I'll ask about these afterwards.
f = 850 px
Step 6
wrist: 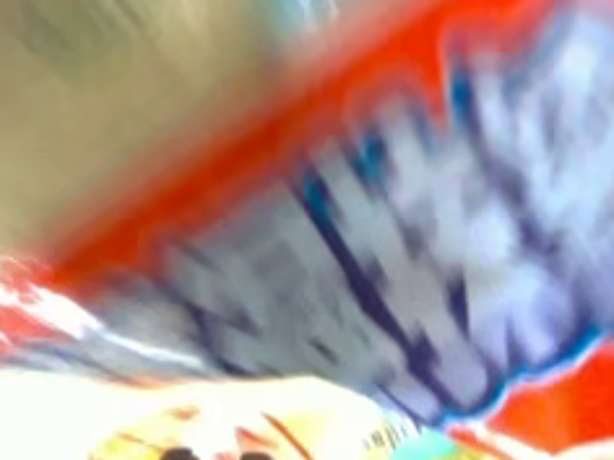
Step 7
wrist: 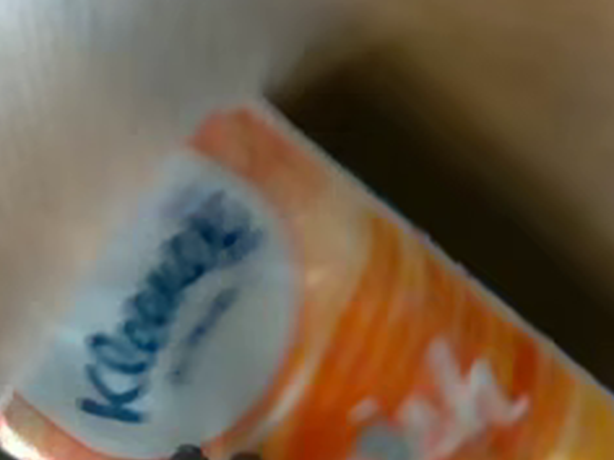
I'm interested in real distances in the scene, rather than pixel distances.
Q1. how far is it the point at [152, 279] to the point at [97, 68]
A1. Measured in 3D, the distance from the point at [152, 279] to the point at [97, 68] is 1.7 inches.

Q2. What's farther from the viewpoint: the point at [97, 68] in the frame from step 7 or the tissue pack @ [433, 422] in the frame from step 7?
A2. Of the point at [97, 68] in the frame from step 7 and the tissue pack @ [433, 422] in the frame from step 7, the one farther from the camera is the point at [97, 68] in the frame from step 7.

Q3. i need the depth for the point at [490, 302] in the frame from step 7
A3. Looking through the camera, the point at [490, 302] in the frame from step 7 is about 4.1 inches away.

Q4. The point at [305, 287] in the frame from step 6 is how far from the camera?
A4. The depth of the point at [305, 287] in the frame from step 6 is 5.2 inches.

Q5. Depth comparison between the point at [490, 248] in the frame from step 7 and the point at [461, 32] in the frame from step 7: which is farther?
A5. Between the point at [490, 248] in the frame from step 7 and the point at [461, 32] in the frame from step 7, the greater distance from the camera belongs to the point at [490, 248] in the frame from step 7.

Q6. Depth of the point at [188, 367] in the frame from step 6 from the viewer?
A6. Along the camera's viewing axis, the point at [188, 367] in the frame from step 6 is 5.8 inches out.

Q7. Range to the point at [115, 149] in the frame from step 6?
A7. In camera coordinates, the point at [115, 149] in the frame from step 6 has a depth of 5.0 inches.

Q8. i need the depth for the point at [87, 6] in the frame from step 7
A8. The point at [87, 6] in the frame from step 7 is at a depth of 4.8 inches.

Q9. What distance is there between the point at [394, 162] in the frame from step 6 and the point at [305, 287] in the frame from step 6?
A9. Measured in 3D, the distance from the point at [394, 162] in the frame from step 6 to the point at [305, 287] in the frame from step 6 is 1.1 inches.

